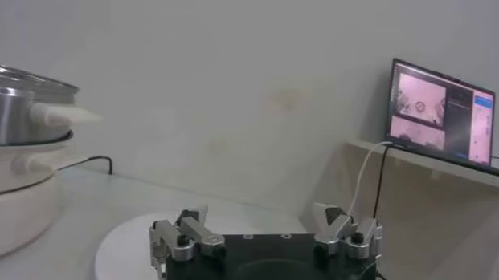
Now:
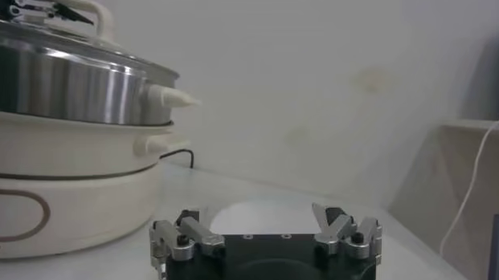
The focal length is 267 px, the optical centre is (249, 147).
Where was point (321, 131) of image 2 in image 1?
[240, 143]
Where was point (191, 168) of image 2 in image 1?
[110, 174]
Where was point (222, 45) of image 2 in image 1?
[146, 54]
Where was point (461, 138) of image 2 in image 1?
[359, 154]
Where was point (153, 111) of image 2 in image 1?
[42, 129]
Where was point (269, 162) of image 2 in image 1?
[190, 170]
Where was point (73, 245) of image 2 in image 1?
out of view
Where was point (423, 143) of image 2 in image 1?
[329, 157]
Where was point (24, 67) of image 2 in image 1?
out of view
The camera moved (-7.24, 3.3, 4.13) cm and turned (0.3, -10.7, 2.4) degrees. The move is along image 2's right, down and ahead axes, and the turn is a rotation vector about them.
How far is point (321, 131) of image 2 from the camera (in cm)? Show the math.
Match in image 1: (240, 143)
Lens distortion: small
With the camera's turn undone = (240, 143) rotated by (-0.3, 10.7, -2.4) degrees = (290, 144)
Parallax in x = 290 − 321 = -31 px
Pixels from centre = 290 − 249 = 41 px
Depth = (focal length × move right − pixels from centre × move ahead) / parallax = (267 × (-7.24) − 41 × 4.13) / (-31) = (-1933.08 − 169.33) / (-31) = -2102.41 / (-31) = 67.8 cm
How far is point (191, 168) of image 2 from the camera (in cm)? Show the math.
Match in image 1: (110, 174)
Lens distortion: small
With the camera's turn undone = (110, 174) rotated by (-0.3, 10.7, -2.4) degrees = (169, 178)
Parallax in x = 169 − 191 = -22 px
Pixels from centre = 169 − 249 = -80 px
Depth = (focal length × move right − pixels from centre × move ahead) / parallax = (267 × (-7.24) − (-80) × 4.13) / (-22) = (-1933.08 − (-330.4)) / (-22) = -1602.68 / (-22) = 72.8 cm
